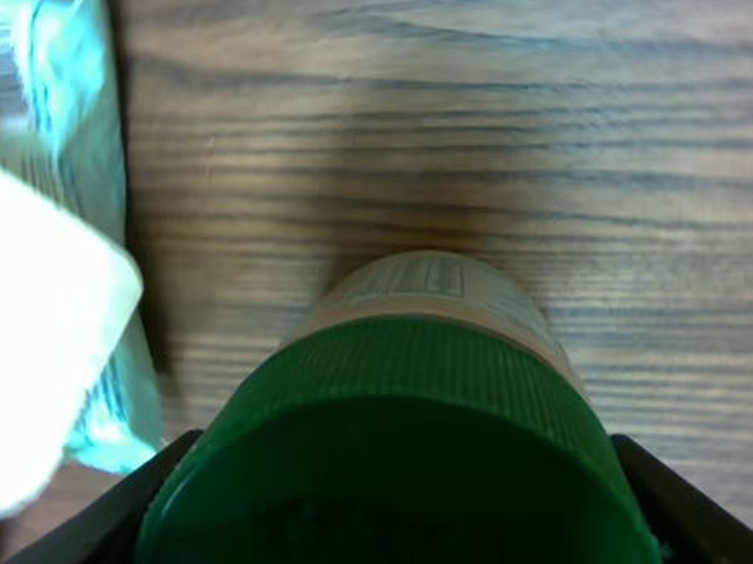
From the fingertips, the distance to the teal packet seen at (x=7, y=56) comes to 0.125m.
